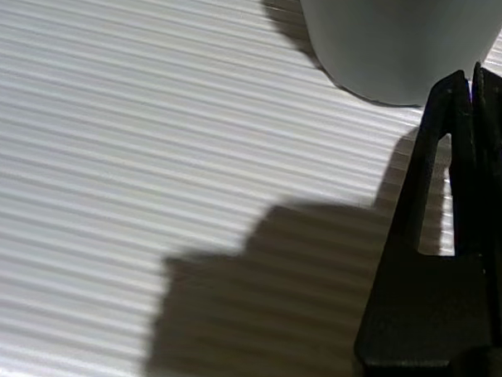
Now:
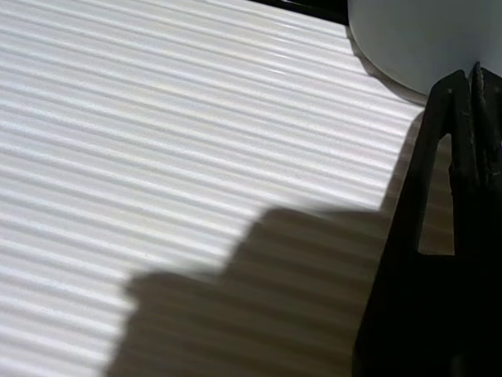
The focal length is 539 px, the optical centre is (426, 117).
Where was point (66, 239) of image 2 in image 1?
[117, 145]
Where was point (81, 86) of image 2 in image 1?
[115, 35]
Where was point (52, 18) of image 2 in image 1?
out of view
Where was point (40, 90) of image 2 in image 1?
[84, 38]
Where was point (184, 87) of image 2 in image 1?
[196, 33]
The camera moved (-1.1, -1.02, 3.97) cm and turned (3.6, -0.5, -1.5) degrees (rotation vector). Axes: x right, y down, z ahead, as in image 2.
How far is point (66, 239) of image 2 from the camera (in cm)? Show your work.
In image 1: (117, 145)
Lens distortion: small
Corrected for the turn = (117, 145) rotated by (-3.6, 0.5, 1.5) degrees = (121, 171)
Disparity in y = 171 - 239 = -68 px
Pixels from centre = 171 - 117 = 54 px
Depth = (focal length * move down - pixels from centre * move ahead) / disparity = (539 * (-1.02) - 54 * 3.97) / (-68) = (-549.78 - 214.38) / (-68) = -764.16 / (-68) = 11.2 cm
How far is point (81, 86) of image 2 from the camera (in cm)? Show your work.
In image 1: (115, 35)
Lens distortion: small
Corrected for the turn = (115, 35) rotated by (-3.6, 0.5, 1.5) degrees = (125, 62)
Disparity in x = 125 - 81 = 44 px
Pixels from centre = 125 - 426 = -301 px
Depth = (focal length * move right - pixels from centre * move ahead) / disparity = (539 * (-1.1) - (-301) * 3.97) / 44 = (-592.9 - (-1194.97)) / 44 = 602.07 / 44 = 13.7 cm
